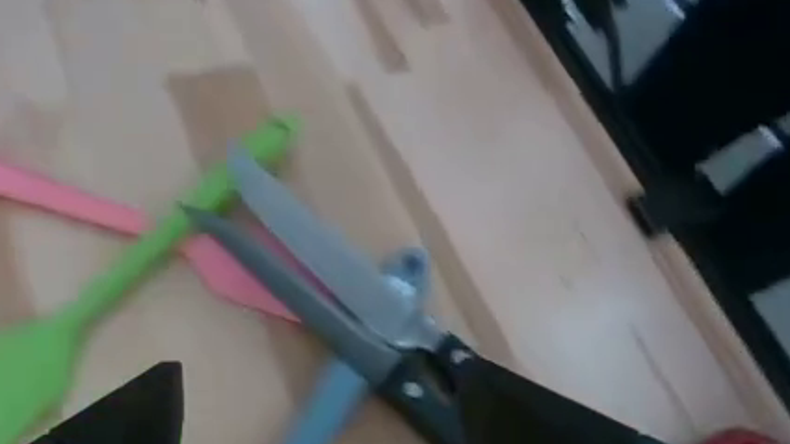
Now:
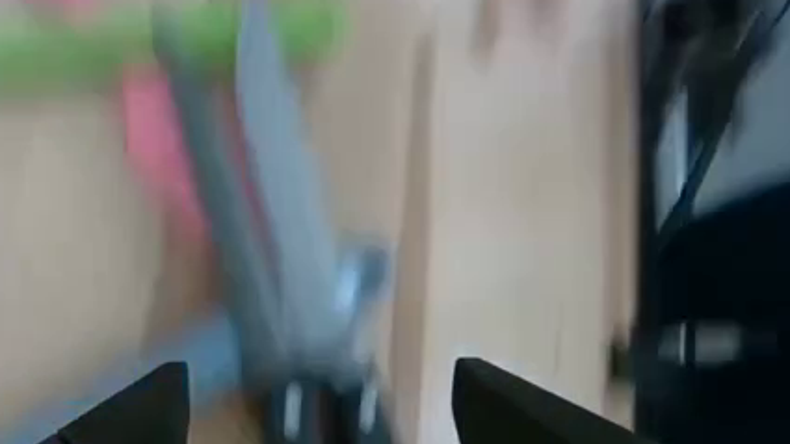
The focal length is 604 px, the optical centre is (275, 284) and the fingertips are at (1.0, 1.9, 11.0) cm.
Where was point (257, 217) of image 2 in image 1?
[315, 280]
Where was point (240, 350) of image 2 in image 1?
[356, 369]
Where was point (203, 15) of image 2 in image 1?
[207, 185]
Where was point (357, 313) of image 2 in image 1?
[417, 295]
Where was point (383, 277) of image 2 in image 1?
[421, 263]
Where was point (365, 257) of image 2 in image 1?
[400, 258]
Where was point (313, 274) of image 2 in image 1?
[372, 289]
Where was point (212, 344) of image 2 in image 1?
[339, 381]
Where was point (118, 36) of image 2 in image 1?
[167, 227]
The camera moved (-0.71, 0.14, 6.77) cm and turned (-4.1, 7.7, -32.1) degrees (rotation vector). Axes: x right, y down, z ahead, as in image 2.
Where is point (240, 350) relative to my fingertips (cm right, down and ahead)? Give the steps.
In image 1: (356, 369)
Lens distortion: small
With the camera's turn undone = (356, 369) rotated by (4.1, -7.7, 32.1) degrees = (233, 335)
Parallax in y = 335 - 350 = -15 px
Pixels from centre = 335 - 284 = 51 px
Depth = (focal length · move down - pixels from centre · move ahead) / parallax = (604 · 0.14 - 51 · 6.77) / (-15) = (84.56 - 345.27) / (-15) = -260.71 / (-15) = 17.4 cm
Right of the camera = (x - centre x) · depth / focal length = (240 - 275) · 17.4 / 604 = -1.0 cm
Down from the camera = (y - centre y) · depth / focal length = (350 - 284) · 17.4 / 604 = 1.9 cm
From the fingertips = (right, down, depth) - fingertips = (-1.0, 1.9, 17.4) - (1.0, 1.9, 11.0) = (-2.0, 0.0, 6.4) cm
If I closed now, would that point be between the fingertips? no
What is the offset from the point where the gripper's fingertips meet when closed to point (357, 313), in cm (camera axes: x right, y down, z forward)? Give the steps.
In image 1: (417, 295)
Lens distortion: small
With the camera's turn undone = (417, 295) rotated by (4.1, -7.7, 32.1) degrees = (322, 304)
Parallax in x = 322 - 357 = -35 px
Pixels from centre = 322 - 275 = 47 px
Depth = (focal length · move right - pixels from centre · move ahead) / parallax = (604 · (-0.71) - 47 · 6.77) / (-35) = (-428.84 - 318.19) / (-35) = -747.03 / (-35) = 21.3 cm
Right of the camera = (x - centre x) · depth / focal length = (357 - 275) · 21.3 / 604 = 2.9 cm
Down from the camera = (y - centre y) · depth / focal length = (313 - 284) · 21.3 / 604 = 1.0 cm
From the fingertips = (right, down, depth) - fingertips = (2.9, 1.0, 21.3) - (1.0, 1.9, 11.0) = (1.9, -0.9, 10.3) cm
If I closed now, would that point be between the fingertips? no
